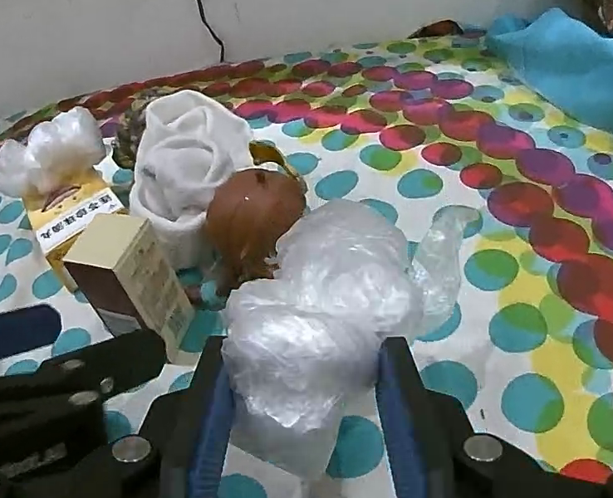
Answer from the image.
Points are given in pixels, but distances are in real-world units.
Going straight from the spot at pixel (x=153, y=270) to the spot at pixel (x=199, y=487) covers 122mm.
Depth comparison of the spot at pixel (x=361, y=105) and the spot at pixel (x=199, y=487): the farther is the spot at pixel (x=361, y=105).
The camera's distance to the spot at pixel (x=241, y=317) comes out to 118mm.
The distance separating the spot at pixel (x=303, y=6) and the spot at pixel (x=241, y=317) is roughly 343mm.
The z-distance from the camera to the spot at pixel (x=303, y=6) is 387mm.
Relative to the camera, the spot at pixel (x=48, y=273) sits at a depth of 267mm.
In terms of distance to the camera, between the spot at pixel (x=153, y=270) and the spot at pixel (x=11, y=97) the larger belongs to the spot at pixel (x=11, y=97).
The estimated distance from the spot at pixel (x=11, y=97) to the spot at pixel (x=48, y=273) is 326mm.
